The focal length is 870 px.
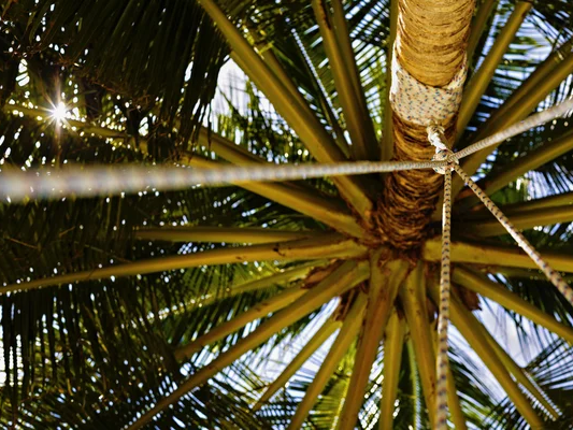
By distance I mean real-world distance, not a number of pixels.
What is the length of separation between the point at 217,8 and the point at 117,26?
38 cm

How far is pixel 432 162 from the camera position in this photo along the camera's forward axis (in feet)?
6.06

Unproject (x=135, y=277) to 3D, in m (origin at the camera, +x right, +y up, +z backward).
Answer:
(-0.57, -0.24, -3.26)

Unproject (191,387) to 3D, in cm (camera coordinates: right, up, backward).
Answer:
(-33, -60, -304)

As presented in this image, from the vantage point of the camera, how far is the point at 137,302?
3.15m

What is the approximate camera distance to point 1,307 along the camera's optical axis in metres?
2.94

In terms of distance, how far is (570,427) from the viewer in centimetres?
251

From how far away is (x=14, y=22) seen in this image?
222 cm

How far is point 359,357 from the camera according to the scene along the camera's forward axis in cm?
301

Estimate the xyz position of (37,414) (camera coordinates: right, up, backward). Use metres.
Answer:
(-0.83, -0.66, -2.88)

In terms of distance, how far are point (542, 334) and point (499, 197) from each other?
2.47ft

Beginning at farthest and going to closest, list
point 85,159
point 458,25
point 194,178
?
point 85,159
point 458,25
point 194,178

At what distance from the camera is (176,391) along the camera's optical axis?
3014 millimetres

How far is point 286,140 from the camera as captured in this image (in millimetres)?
4110

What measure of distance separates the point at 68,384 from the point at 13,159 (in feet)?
2.50

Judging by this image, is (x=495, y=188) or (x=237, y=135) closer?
(x=495, y=188)

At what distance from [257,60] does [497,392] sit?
2.53m

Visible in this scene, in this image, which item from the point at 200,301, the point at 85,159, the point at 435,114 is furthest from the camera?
the point at 200,301

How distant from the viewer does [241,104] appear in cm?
425

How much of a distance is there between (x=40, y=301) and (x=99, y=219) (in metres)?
0.37

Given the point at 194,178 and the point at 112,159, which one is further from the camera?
the point at 112,159

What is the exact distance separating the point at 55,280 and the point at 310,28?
1772 millimetres

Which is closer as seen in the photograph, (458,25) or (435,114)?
(458,25)
